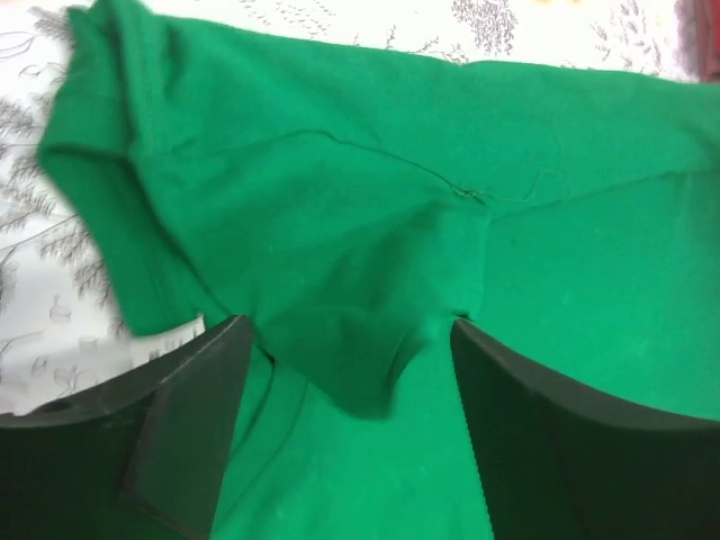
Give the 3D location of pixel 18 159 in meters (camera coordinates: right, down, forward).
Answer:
(-0.127, -0.044, 0.166)

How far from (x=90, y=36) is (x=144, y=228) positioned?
7.4 cm

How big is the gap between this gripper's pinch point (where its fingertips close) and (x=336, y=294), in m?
0.060

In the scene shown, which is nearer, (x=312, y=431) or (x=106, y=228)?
(x=106, y=228)

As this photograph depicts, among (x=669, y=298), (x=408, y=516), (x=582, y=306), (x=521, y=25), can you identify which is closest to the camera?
(x=408, y=516)

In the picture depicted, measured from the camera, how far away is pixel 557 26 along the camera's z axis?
31.8 cm

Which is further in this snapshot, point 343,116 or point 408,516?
point 408,516

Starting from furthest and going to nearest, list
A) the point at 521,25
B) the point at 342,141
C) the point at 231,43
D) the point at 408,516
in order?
the point at 521,25
the point at 408,516
the point at 342,141
the point at 231,43

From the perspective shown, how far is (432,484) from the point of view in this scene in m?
0.256

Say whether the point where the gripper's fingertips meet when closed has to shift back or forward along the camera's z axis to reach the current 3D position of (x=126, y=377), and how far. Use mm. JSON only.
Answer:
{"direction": "back", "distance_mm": 58}

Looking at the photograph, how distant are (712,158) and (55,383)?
0.537 meters

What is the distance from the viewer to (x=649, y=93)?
35.5 centimetres

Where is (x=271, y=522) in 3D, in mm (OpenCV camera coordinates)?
(-38, 118, 208)

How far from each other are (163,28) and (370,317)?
5.74 inches

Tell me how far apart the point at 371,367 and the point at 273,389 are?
0.049 meters

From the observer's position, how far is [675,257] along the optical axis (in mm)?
389

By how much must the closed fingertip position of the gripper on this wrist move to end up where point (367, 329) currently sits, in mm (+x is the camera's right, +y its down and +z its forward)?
(9, 7, 50)

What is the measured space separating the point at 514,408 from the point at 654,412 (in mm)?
27

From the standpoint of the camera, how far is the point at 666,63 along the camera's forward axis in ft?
1.280

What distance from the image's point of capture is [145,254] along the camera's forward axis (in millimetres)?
182

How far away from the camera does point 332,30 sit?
0.756ft

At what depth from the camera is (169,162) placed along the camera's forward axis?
0.558 ft

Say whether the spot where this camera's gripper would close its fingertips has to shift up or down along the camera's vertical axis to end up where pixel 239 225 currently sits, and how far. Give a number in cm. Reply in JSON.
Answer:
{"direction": "up", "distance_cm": 3.9}

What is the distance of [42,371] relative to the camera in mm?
169

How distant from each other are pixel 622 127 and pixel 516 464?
34.6 centimetres

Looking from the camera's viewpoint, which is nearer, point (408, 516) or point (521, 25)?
point (408, 516)

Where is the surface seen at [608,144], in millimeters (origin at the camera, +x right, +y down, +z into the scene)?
(197, -99, 335)
